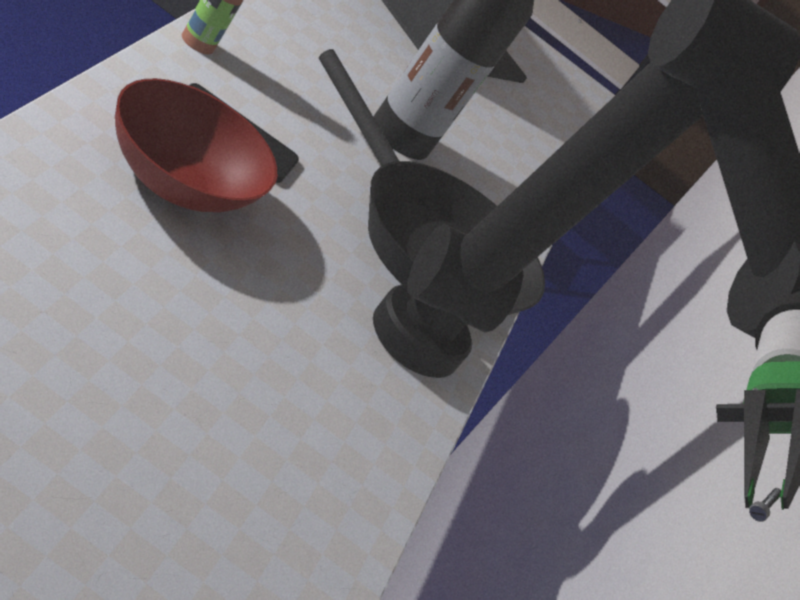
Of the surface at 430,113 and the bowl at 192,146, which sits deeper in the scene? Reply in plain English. Of the surface at 430,113 and the bowl at 192,146, the more remote from the camera is the surface at 430,113.
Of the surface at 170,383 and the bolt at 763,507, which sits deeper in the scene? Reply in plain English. Of the surface at 170,383 and the bolt at 763,507, the more remote from the camera is the surface at 170,383.
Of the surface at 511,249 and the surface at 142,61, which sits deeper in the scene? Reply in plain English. Of the surface at 511,249 and the surface at 142,61, the more remote from the camera is the surface at 142,61.
